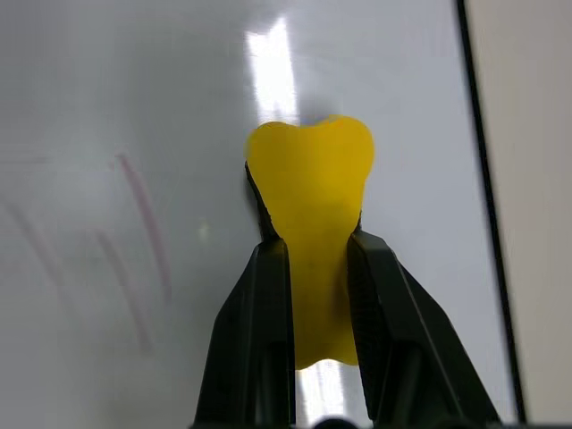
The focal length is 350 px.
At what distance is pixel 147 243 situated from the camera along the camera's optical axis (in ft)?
0.386

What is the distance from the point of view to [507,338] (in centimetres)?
13.5

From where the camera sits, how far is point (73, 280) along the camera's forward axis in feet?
0.383

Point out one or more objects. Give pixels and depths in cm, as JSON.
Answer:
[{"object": "yellow eraser", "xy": [309, 183], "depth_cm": 9.3}]

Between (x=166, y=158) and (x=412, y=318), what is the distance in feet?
0.284

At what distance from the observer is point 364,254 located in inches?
3.15

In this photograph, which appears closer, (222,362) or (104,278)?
(222,362)

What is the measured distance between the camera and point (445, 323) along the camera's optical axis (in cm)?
6.7

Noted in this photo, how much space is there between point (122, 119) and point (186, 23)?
3.6 cm

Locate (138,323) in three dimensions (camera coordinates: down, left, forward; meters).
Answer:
(0.038, 0.049, 0.120)

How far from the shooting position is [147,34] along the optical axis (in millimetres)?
108

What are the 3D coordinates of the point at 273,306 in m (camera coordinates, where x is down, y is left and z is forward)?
(0.018, 0.001, 0.067)

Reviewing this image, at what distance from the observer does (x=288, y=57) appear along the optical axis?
0.373 ft

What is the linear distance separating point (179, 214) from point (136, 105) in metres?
0.037

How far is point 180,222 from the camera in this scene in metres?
0.117

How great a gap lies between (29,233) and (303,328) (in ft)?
0.305

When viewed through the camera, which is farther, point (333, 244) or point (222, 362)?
point (333, 244)

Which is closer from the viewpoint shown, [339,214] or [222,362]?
[222,362]
